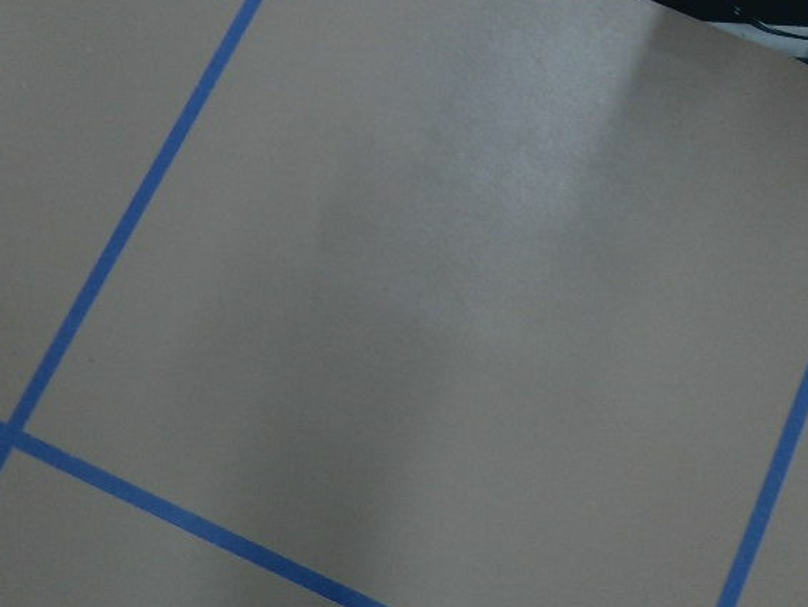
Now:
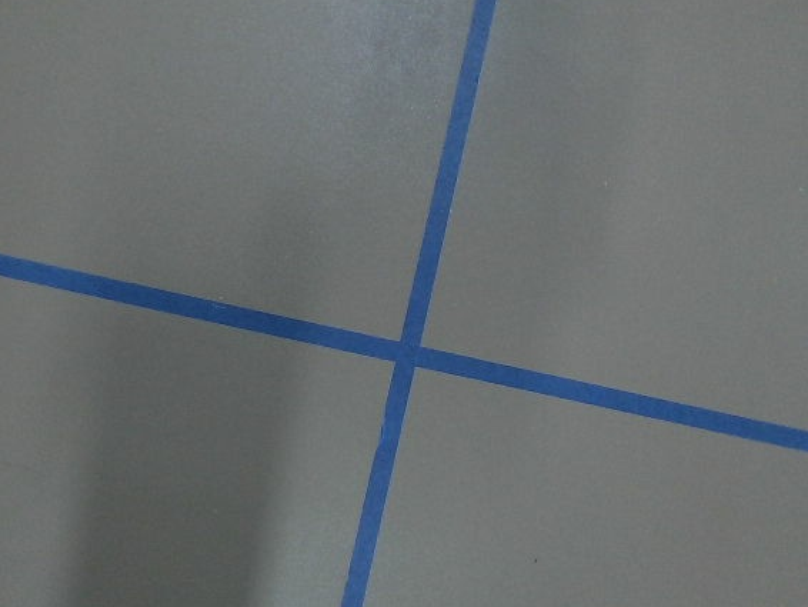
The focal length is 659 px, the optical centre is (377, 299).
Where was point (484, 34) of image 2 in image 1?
[782, 468]
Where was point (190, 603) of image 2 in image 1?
out of view
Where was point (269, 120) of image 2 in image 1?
[583, 509]
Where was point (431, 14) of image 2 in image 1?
[738, 441]
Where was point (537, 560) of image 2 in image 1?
out of view
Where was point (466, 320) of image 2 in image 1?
out of view
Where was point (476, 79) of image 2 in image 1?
[769, 506]
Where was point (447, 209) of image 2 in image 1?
out of view
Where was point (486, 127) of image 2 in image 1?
[772, 552]
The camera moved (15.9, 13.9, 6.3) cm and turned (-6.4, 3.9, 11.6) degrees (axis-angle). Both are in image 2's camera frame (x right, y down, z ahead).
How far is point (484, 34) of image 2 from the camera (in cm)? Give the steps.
In image 1: (782, 468)
Lens distortion: small
Without the rotation = (782, 468) rotated by (6.4, -3.9, -11.6) degrees = (734, 312)
Disparity in y = 312 - 34 = 278 px
Pixels from centre = 312 - 299 = 13 px
Depth = (focal length * move down - pixels from centre * move ahead) / disparity = (659 * 13.9 - 13 * 6.3) / 278 = (9160.1 - 81.9) / 278 = 9078.2 / 278 = 32.7 cm
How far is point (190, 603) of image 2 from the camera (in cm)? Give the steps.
In image 1: out of view, so can't triangulate
Estimated depth ~ 31.1 cm
